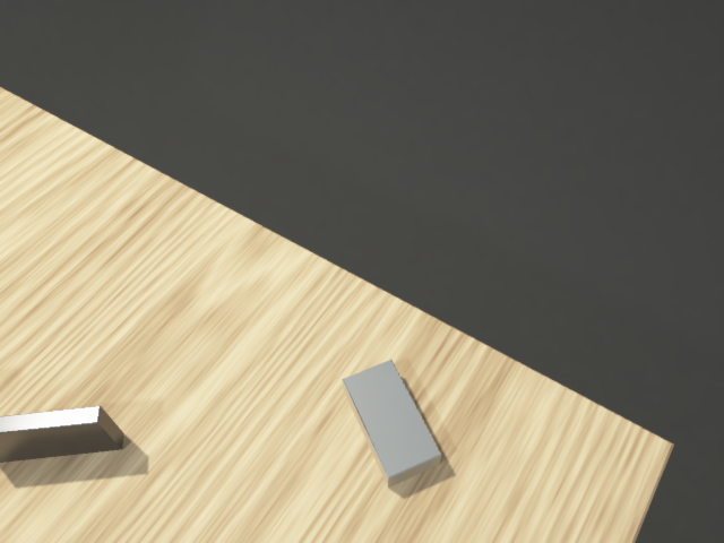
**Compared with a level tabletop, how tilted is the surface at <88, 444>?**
approximately 90°

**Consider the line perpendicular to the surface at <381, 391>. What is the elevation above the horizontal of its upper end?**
approximately 90°

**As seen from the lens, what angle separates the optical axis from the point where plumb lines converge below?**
approximately 35°

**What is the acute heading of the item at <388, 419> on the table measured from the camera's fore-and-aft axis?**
approximately 22°

